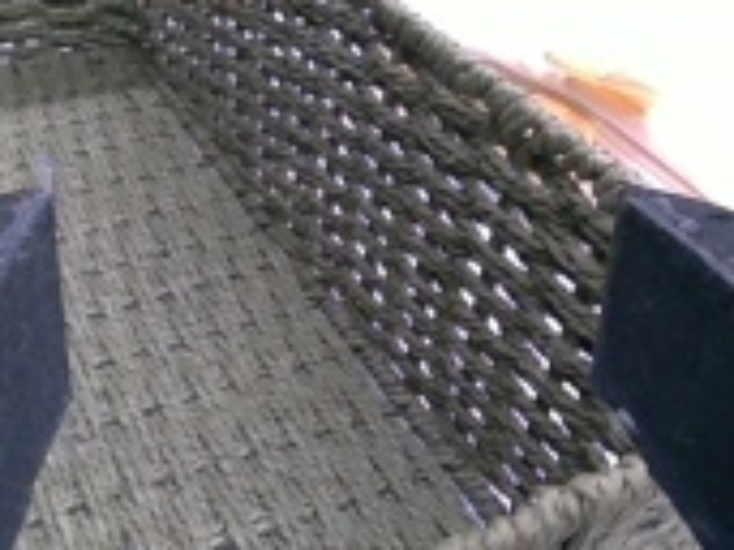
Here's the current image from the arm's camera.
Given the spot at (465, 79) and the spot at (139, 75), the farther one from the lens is the spot at (139, 75).
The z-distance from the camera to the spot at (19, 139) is 38.2cm.
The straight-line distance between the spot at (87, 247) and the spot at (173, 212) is 3.7cm.
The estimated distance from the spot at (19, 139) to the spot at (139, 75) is 7.5cm.
